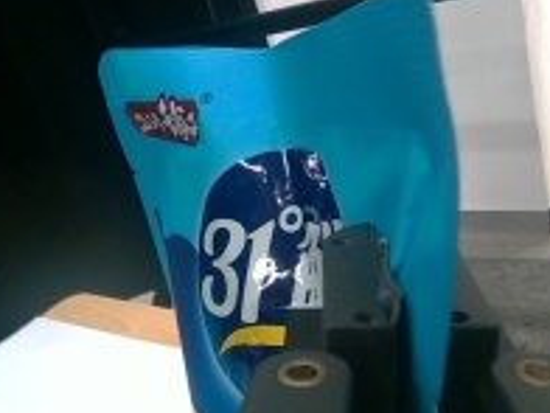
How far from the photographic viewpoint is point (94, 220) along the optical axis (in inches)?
62.76

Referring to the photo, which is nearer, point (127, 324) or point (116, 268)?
point (127, 324)

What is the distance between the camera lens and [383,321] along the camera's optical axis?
7.7 centimetres

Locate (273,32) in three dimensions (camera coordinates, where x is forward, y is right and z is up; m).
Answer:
(1.199, 0.001, 0.333)

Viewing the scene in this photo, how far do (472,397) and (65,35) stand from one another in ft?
4.898

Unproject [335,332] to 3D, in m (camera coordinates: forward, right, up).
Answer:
(0.077, 0.008, -0.016)

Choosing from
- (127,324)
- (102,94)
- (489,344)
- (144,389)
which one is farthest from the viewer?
(102,94)

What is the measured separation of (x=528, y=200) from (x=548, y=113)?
0.241m

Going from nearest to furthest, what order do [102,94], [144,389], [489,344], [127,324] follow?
[489,344] < [144,389] < [127,324] < [102,94]

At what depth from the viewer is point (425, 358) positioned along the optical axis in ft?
0.250

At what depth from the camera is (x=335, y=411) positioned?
63 mm

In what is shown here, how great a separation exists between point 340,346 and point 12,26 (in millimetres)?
1509

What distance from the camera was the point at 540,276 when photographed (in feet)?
4.866

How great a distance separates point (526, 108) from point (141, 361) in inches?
51.58

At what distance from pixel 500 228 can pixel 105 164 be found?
3.584ft

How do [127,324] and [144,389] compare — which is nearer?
[144,389]

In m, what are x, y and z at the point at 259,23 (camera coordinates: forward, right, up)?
(1.213, -0.026, 0.352)

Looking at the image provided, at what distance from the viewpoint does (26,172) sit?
4.829 ft

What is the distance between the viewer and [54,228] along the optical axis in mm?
1528

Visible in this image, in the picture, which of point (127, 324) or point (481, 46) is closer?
point (127, 324)

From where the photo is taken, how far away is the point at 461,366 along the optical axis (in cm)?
7.6

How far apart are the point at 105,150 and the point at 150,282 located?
383 mm

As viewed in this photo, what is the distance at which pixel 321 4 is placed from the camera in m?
1.091
